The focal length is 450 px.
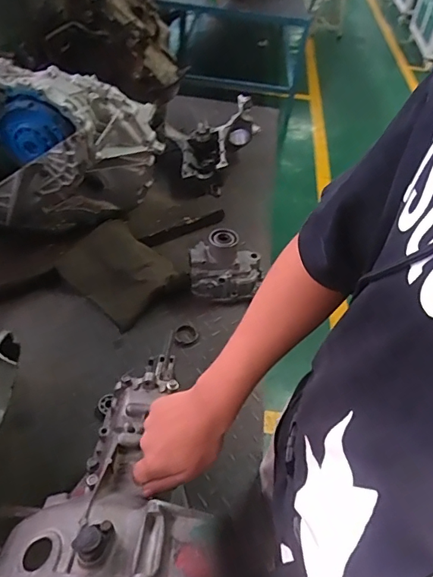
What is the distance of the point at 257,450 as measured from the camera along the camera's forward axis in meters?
0.797

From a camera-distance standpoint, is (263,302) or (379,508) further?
(263,302)

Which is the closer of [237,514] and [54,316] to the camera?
[237,514]

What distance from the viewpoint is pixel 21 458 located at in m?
0.802

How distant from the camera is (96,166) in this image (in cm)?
98.3

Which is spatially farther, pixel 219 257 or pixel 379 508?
pixel 219 257

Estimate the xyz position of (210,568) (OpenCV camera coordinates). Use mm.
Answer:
(-5, 268, 444)

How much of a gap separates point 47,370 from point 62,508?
0.424 meters

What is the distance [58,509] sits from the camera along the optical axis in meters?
0.500

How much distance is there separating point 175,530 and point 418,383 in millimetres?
318

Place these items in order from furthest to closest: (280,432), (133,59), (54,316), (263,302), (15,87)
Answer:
(133,59), (54,316), (15,87), (280,432), (263,302)

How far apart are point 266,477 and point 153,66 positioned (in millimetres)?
1213

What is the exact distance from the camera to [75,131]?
87.2cm

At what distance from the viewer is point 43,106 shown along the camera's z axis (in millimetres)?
854

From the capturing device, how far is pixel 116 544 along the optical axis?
456 mm

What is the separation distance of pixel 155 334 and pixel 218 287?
0.577 feet

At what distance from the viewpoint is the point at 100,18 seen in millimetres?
1168

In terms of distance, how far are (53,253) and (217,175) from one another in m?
0.520

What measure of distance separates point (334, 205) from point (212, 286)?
60.2 centimetres

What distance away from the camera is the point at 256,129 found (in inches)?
62.72

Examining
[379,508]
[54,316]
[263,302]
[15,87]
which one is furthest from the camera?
[54,316]

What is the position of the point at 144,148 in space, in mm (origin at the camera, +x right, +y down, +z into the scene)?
(-167, -328, 1032)

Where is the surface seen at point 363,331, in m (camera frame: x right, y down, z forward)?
(0.102, 0.030, 0.311)
